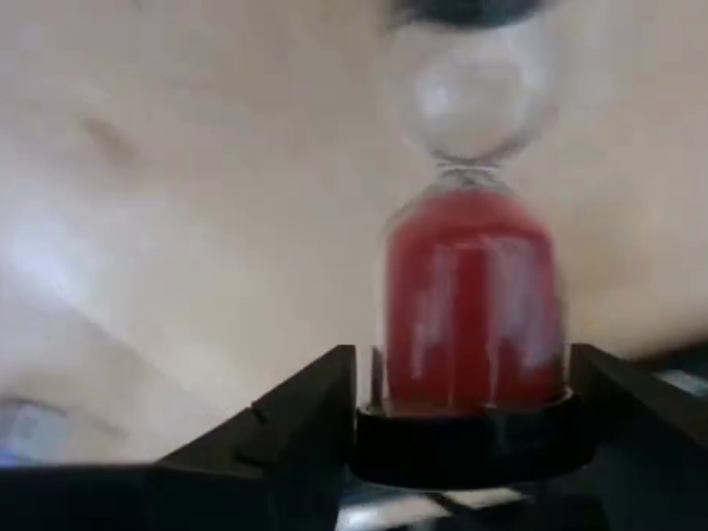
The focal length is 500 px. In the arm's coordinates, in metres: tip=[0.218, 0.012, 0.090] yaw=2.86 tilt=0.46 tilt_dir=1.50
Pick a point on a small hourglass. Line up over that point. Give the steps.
Small hourglass: pixel (468, 293)
Going straight down, the gripper lands at: (417, 141)
Error right in the picture: about -0.002 m
Error up in the picture: about 0.028 m (measured parallel to the ground, though from here the point appears below the landing spot)
Picture right, in the arm's axes = (cos(yaw), sin(yaw)) = (cos(2.86), sin(2.86)) = (-0.961, 0.278)
Picture up, in the arm's axes = (-sin(yaw), cos(yaw)) = (-0.278, -0.961)
Move = error right * picture right + error up * picture up = -0.002 * (-0.961, 0.278) + 0.028 * (-0.278, -0.961) = (-0.006, -0.027) m
Target = tip + move = (0.218, 0.012) + (-0.006, -0.027) = (0.212, -0.015) m
Length of the move = sqrt((-0.006)^2 + (-0.027)^2) = 0.028 m
Lined up before moving (within 0.02 m)? 0.028 >= 0.02, so no
